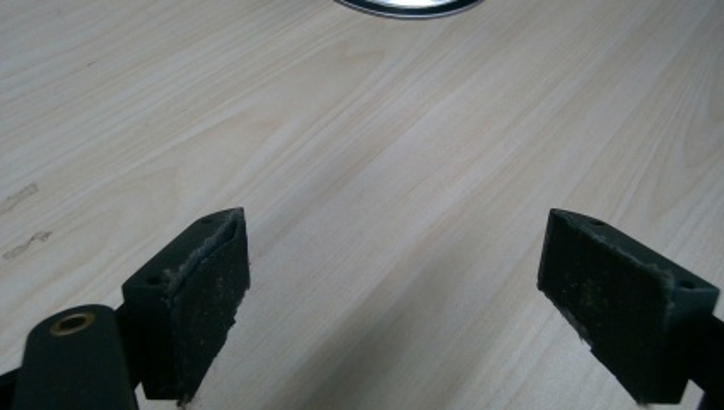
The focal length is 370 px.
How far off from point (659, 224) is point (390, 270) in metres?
0.133

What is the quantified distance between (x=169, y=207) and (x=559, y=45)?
24.3 cm

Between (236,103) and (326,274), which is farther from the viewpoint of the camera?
(236,103)

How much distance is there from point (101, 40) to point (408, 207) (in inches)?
8.08

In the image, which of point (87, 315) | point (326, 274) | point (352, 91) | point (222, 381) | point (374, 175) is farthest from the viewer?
point (352, 91)

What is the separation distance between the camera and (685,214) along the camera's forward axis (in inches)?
7.06

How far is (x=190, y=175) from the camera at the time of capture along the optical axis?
0.177 metres

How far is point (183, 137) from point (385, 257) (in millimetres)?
117

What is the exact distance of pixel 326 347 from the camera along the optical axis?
144 mm

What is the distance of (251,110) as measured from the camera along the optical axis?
0.643 ft

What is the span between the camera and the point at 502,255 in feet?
0.541

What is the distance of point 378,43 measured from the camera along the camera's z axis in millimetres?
224

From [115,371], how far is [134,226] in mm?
132

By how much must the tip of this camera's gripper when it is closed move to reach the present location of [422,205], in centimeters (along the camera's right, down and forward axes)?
(1.9, -0.7, 6.1)

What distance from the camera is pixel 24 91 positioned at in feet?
0.641

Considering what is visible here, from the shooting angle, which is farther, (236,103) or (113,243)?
(236,103)

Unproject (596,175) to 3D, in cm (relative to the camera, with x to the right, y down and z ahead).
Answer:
(11.9, -1.5, 18.8)

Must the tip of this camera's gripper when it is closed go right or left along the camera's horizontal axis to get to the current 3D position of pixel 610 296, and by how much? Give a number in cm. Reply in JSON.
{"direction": "right", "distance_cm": 4.2}

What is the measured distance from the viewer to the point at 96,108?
192 millimetres

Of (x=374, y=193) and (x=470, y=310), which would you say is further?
(x=374, y=193)

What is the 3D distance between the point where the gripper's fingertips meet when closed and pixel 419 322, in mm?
56

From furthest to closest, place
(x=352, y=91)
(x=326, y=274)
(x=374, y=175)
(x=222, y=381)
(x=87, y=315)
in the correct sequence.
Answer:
(x=352, y=91) > (x=374, y=175) > (x=326, y=274) > (x=222, y=381) > (x=87, y=315)

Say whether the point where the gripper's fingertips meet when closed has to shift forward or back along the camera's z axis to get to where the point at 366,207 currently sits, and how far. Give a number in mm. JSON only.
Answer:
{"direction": "forward", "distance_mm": 59}

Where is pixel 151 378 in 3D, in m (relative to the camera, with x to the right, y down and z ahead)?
(-0.038, 0.032, 0.067)

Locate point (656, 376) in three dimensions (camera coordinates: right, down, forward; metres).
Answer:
(0.054, 0.031, 0.067)

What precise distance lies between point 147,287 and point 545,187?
6.94 inches

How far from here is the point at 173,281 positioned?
65mm
